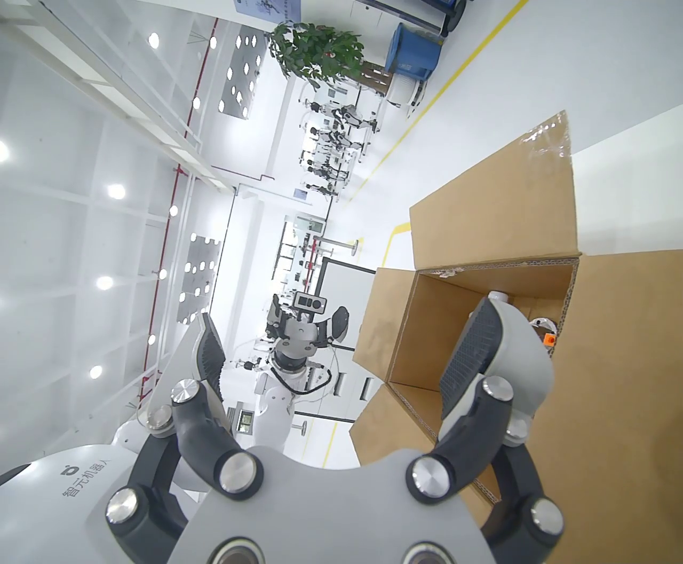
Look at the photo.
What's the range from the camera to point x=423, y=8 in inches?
101.9
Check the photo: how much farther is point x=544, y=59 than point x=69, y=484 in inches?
38.5
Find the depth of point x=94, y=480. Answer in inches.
12.3
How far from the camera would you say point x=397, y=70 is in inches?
115.5
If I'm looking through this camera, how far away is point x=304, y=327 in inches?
17.6
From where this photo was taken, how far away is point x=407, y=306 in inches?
20.0
